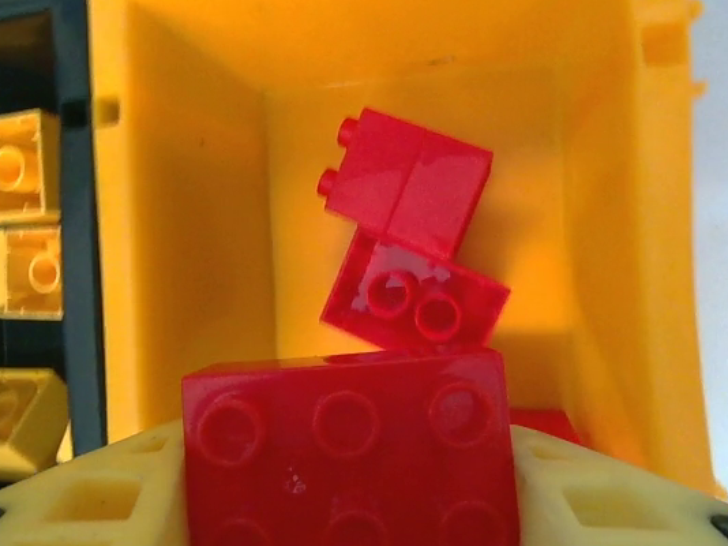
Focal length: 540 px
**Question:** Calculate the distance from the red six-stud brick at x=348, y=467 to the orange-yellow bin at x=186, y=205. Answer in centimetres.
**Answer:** About 8.7 cm

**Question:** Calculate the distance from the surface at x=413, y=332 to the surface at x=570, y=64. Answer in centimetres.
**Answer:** About 8.6 cm

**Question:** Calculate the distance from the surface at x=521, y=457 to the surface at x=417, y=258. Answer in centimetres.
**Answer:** About 8.4 cm

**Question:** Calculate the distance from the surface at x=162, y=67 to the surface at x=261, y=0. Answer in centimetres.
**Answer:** About 2.8 cm

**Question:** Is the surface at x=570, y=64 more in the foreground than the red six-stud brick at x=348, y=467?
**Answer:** No

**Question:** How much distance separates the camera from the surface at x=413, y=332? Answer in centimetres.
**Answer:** About 15.8 cm

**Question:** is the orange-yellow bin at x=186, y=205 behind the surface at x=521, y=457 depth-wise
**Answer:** Yes

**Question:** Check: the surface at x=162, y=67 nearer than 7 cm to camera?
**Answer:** No

